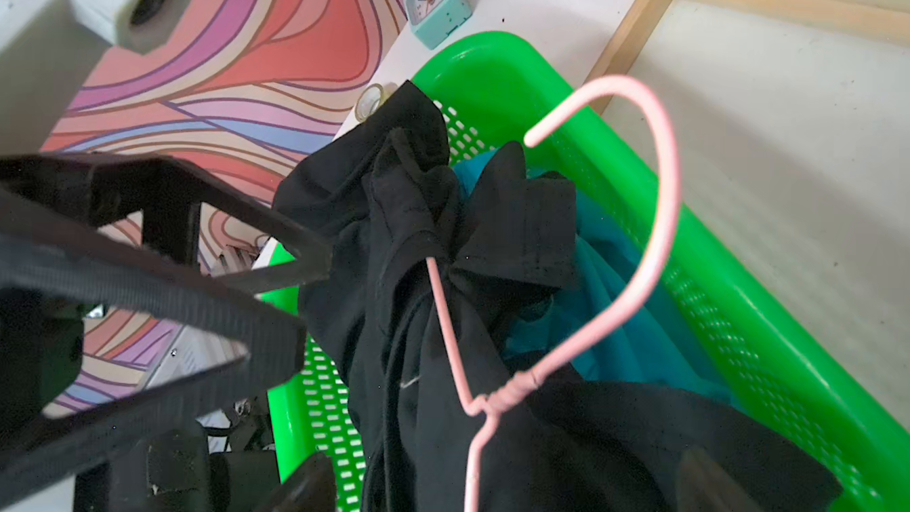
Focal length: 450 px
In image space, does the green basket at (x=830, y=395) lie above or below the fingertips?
Above.
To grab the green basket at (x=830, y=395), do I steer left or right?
Right.
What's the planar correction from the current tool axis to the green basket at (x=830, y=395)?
Right 10.1 cm / down 2.9 cm.
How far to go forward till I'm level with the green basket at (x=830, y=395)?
About 4.9 cm.
